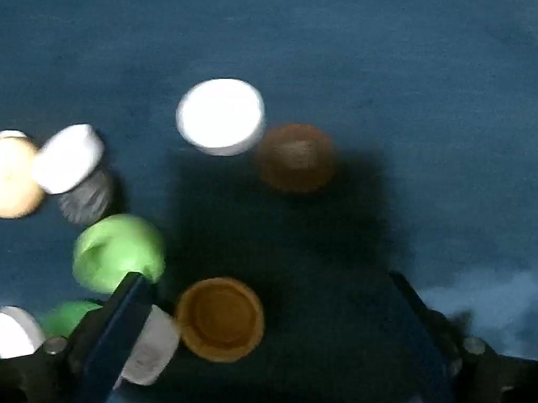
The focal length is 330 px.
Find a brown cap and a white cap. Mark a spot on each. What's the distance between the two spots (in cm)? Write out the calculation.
Brown cap: pixel (295, 157), depth ~ 13.1 cm
White cap: pixel (221, 116), depth ~ 13.2 cm
Gap in the image plane ~ 3.5 cm
Depth gap = 13.2 - 13.1 = 0.1 cm
Total distance = sqrt(gap in the image plane**2 + depth gap**2) = sqrt(3.5**2 + 0.1**2) = 3.5 cm
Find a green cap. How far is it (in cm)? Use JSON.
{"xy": [118, 253], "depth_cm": 12.3}
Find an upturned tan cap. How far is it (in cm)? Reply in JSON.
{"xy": [221, 325], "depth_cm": 12.4}
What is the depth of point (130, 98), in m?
0.148
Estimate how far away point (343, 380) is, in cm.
12.2
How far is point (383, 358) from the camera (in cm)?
12.3
